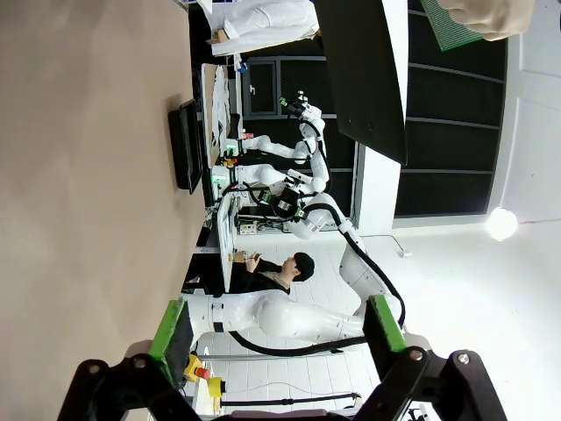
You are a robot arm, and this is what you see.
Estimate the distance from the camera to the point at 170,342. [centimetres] It's 10.9 centimetres away.
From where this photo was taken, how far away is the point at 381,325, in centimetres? Roughly 11.5 centimetres from the viewpoint.
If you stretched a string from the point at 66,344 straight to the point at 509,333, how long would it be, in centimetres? About 444.5 centimetres apart.
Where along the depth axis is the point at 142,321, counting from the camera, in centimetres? Looks like 40.3 centimetres.
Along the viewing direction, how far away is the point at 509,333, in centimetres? I'd estimate 307.8 centimetres.
